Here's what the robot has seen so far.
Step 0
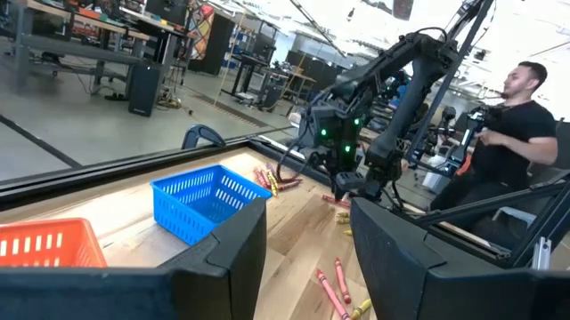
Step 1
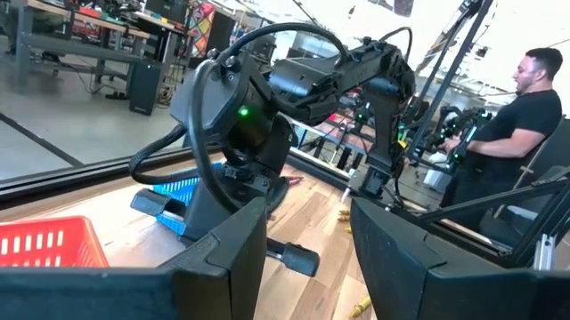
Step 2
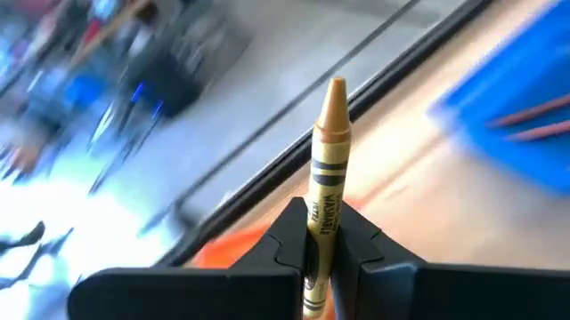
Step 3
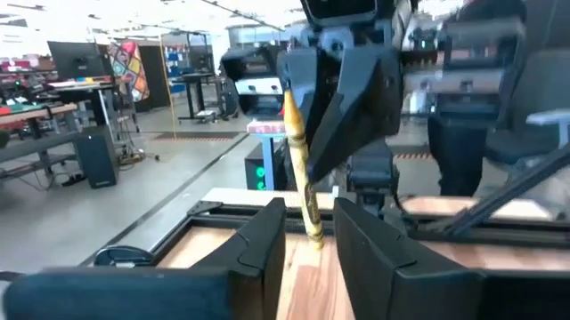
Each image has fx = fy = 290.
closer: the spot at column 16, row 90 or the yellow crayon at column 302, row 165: yellow crayon at column 302, row 165
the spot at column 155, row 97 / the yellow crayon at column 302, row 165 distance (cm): 656.2
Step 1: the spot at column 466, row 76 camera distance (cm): 406.1
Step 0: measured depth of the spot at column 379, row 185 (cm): 72.2
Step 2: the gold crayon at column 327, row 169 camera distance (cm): 6.9
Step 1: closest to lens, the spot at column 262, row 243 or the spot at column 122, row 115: spot at column 262, row 243
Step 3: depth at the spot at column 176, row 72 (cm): 565.6
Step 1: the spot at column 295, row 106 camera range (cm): 27.1
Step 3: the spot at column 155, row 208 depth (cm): 255.0
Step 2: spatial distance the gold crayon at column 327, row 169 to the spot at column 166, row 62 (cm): 296.3
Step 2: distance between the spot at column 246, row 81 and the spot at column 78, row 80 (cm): 183.6
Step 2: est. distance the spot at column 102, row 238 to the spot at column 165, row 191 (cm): 61.8
